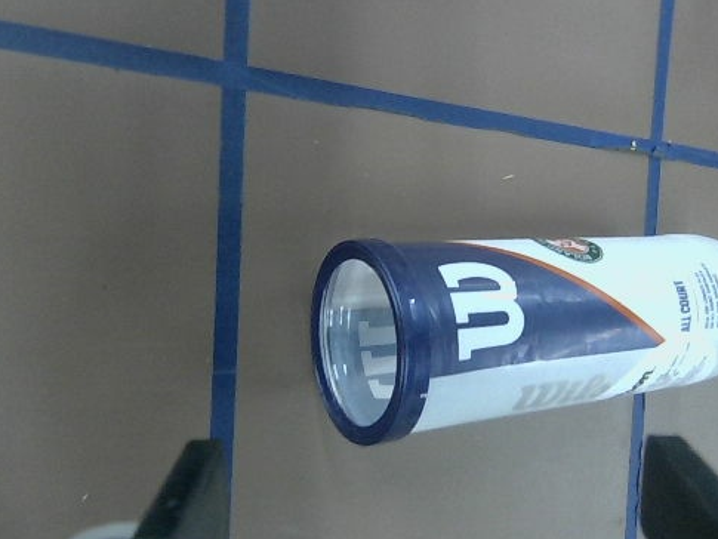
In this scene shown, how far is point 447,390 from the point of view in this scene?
240 mm

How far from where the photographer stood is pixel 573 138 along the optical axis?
0.361 meters

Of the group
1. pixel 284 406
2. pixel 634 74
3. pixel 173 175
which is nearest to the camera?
pixel 173 175

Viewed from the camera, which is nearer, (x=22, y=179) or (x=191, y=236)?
(x=22, y=179)

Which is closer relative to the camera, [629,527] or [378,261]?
[378,261]

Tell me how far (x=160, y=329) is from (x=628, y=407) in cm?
26.2

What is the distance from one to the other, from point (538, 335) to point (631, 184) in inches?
6.61

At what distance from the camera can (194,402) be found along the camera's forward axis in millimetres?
274

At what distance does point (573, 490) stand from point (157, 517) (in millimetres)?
301

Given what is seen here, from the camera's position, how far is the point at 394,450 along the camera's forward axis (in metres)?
0.315

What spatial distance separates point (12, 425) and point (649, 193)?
0.334 meters

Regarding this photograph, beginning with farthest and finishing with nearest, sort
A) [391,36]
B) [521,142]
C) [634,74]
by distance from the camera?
1. [634,74]
2. [521,142]
3. [391,36]

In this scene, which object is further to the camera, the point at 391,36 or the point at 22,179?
the point at 391,36

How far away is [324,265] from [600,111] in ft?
0.613

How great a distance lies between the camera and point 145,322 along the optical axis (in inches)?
10.46

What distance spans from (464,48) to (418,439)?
18.5cm

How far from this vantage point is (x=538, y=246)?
0.926ft

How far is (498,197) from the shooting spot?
340 millimetres

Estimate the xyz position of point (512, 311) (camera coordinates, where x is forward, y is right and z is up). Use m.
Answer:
(0.252, 0.056, -0.015)

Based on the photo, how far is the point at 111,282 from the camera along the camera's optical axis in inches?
10.24

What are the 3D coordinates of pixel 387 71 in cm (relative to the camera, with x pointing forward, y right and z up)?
(31.1, 1.3, 8.8)

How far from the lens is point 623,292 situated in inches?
10.98

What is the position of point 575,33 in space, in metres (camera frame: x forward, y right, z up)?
(0.360, 0.112, 0.123)
